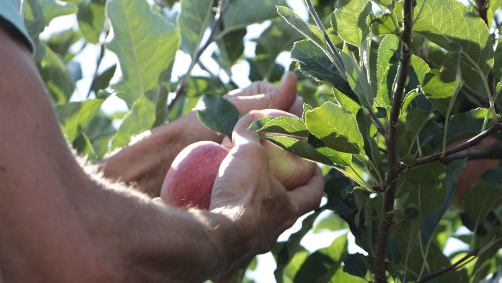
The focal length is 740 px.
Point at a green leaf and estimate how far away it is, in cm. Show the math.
Position in the image: (445, 203)
Edges: (423, 244), (460, 160)
Size in the image = √((460 - 423)² + (244 - 160)²) = 92 px
Physical size ≈ 9.0 cm
Depth = focal length × physical size / size in the image = 740 × 9.0 / 92 = 72.4 cm
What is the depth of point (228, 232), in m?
0.602
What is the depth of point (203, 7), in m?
0.901
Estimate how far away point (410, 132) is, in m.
0.592
